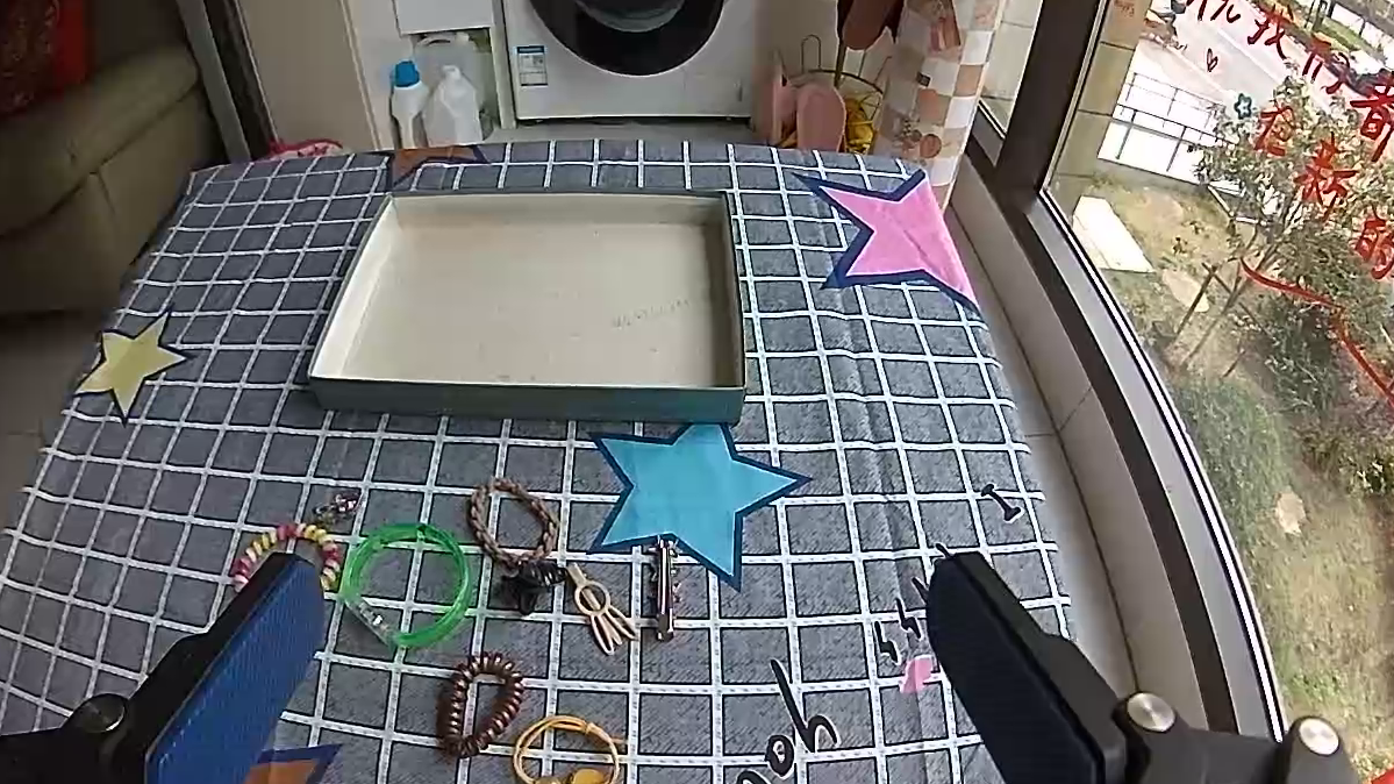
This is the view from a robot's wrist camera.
Operator: How wide must the gripper open to fit around the shallow tray seen at 481,305? No need to be exact.
Robot: roughly 30 centimetres
